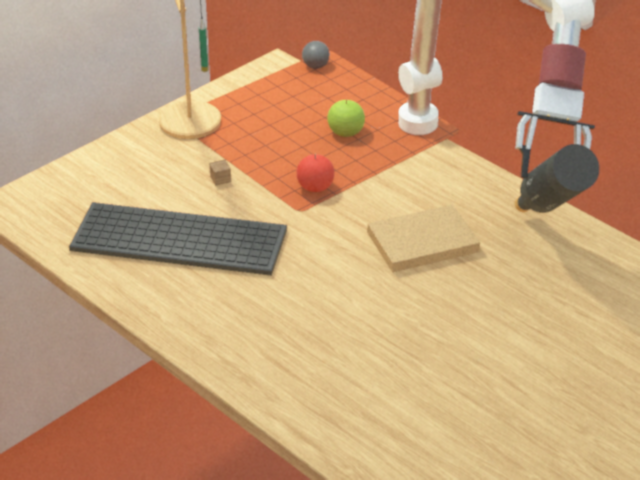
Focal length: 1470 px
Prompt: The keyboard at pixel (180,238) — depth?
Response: Around 2.55 m

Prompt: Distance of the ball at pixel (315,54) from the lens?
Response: Around 2.97 m

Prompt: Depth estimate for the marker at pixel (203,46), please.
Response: Around 2.58 m

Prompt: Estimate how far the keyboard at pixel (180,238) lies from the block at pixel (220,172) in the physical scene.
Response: Around 0.19 m

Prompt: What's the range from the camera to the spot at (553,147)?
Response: Around 4.36 m

